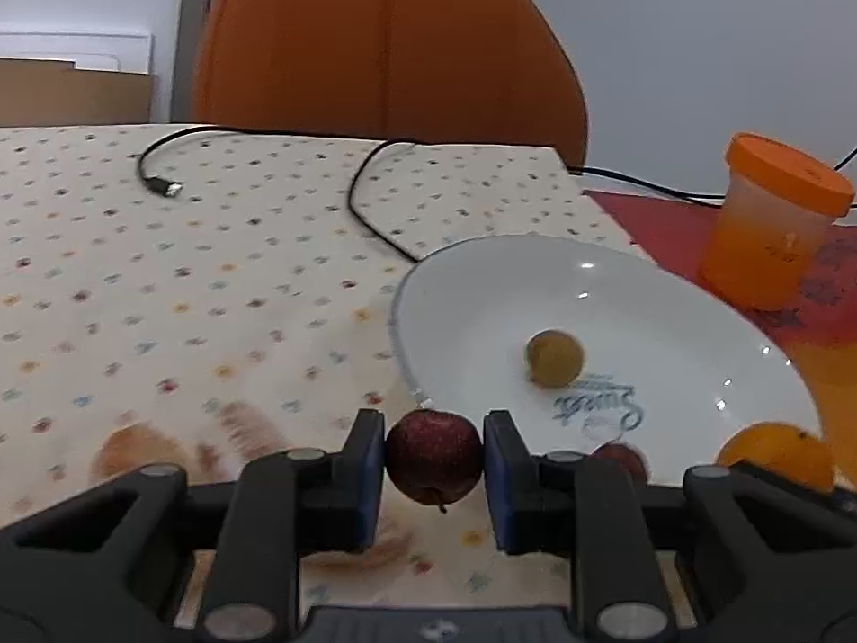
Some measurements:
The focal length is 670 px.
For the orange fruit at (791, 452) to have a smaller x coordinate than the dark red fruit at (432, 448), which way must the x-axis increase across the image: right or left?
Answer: left
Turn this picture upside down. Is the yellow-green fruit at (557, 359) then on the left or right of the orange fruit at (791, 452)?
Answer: right
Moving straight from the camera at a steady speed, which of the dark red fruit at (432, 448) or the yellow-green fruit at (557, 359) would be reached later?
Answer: the yellow-green fruit
